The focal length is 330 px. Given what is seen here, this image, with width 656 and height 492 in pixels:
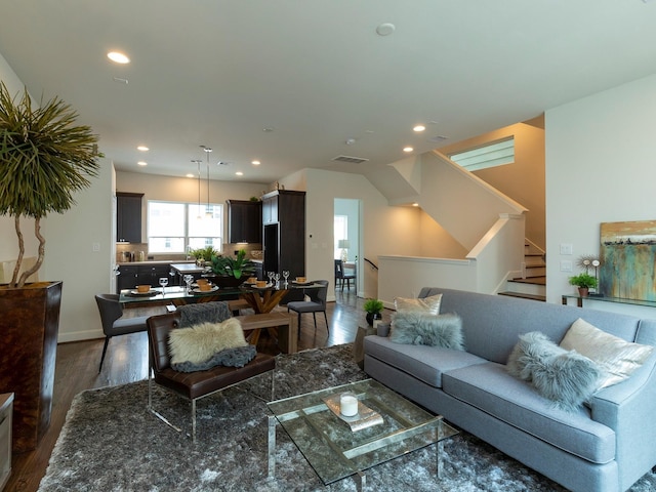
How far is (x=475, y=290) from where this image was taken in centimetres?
520

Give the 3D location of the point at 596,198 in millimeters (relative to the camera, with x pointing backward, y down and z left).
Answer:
(-3830, -549, -3087)

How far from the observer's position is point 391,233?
335 inches

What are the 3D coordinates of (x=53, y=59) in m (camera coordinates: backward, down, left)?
(-3.01, -1.69, 2.48)

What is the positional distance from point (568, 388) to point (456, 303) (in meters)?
1.40

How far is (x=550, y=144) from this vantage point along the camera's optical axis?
421 cm

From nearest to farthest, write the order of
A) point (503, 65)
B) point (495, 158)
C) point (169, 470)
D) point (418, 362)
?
point (169, 470) < point (418, 362) < point (503, 65) < point (495, 158)

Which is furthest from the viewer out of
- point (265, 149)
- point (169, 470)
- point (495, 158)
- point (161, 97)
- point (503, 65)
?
point (495, 158)

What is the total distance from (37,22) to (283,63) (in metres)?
1.86

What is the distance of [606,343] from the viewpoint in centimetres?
205

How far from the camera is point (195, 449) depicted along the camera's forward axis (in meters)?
2.19

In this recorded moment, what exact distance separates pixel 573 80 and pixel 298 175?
17.5 feet

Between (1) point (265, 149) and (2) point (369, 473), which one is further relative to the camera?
(1) point (265, 149)

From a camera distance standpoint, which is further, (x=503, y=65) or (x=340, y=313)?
(x=340, y=313)

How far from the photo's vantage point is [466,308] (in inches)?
122

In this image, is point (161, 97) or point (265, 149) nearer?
point (161, 97)

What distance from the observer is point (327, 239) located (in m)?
7.59

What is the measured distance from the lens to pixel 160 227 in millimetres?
8375

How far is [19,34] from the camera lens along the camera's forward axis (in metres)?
2.62

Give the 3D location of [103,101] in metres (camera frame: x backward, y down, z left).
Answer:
(-3.92, -1.70, 2.65)

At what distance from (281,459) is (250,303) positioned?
253 centimetres

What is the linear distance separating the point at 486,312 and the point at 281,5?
2.92m

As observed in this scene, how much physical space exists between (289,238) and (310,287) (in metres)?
2.89
